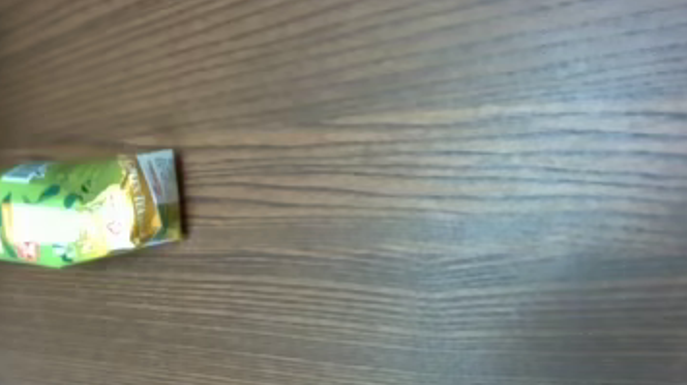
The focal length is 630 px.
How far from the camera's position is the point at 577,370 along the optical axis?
298 mm

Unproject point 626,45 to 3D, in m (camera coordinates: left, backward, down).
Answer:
(-0.126, -0.298, -0.066)

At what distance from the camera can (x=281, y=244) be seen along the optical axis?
1.154 feet

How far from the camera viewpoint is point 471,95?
1.050 ft

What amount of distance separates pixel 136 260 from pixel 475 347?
0.691 ft

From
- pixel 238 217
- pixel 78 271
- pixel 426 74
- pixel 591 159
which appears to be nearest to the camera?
pixel 591 159

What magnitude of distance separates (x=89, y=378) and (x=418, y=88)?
278 millimetres

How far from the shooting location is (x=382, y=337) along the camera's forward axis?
33.0 cm

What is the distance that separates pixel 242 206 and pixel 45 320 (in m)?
0.173

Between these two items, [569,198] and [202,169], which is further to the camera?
[202,169]

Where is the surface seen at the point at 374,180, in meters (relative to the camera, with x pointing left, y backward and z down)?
(-0.016, -0.335, -0.006)

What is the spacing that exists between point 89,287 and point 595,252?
30.0 centimetres

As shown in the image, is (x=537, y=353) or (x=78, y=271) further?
(x=78, y=271)

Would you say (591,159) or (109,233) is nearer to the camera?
(591,159)

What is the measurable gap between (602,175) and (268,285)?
18.0 centimetres

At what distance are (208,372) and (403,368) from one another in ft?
0.392

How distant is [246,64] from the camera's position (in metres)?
0.363

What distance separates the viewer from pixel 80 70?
0.404 m

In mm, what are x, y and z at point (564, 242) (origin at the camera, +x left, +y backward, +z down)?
(-102, -303, 24)

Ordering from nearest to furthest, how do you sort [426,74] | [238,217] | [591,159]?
[591,159]
[426,74]
[238,217]

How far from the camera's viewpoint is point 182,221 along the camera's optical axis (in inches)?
14.71

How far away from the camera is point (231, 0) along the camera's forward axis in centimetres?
36.8

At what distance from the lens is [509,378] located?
308 millimetres
